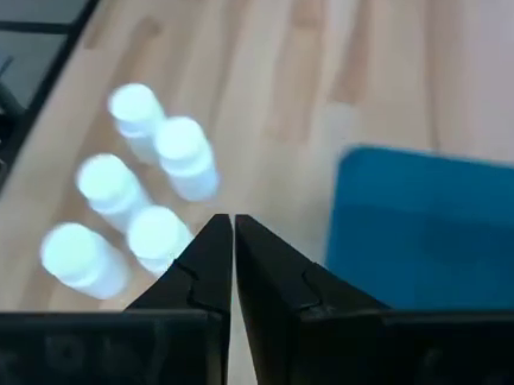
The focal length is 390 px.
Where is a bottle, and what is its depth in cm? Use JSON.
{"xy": [84, 262], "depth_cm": 25.1}
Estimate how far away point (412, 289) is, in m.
0.27
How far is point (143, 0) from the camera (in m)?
0.48
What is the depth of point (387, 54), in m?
0.38
